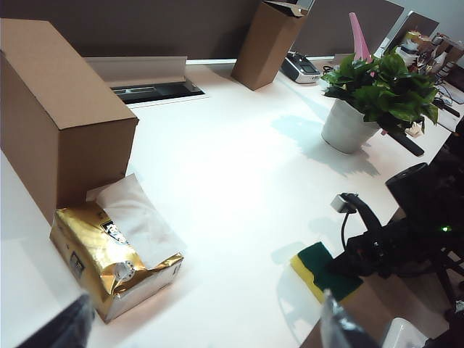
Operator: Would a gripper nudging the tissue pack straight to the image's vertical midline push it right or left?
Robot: right
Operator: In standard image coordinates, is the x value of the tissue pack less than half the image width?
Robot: yes
